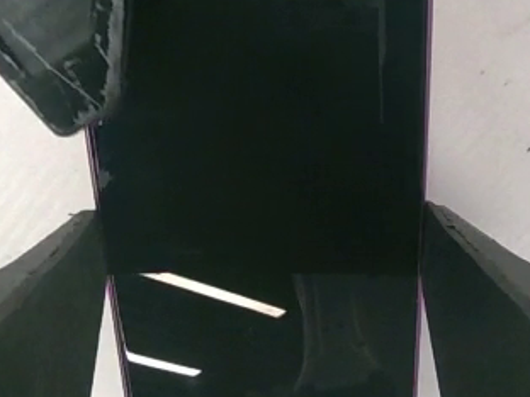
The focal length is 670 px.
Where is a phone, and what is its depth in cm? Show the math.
Pixel: (257, 153)
Edges: (93, 158), (424, 169)
Size in the image = sqrt((424 - 93)^2 + (169 - 158)^2) = 331 px
Actual size: about 7.1 cm
Depth = focal length * actual size / size in the image = 670 * 7.1 / 331 = 14.4 cm
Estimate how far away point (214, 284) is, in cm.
15.0
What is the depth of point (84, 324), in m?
0.126
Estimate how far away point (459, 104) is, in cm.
21.9
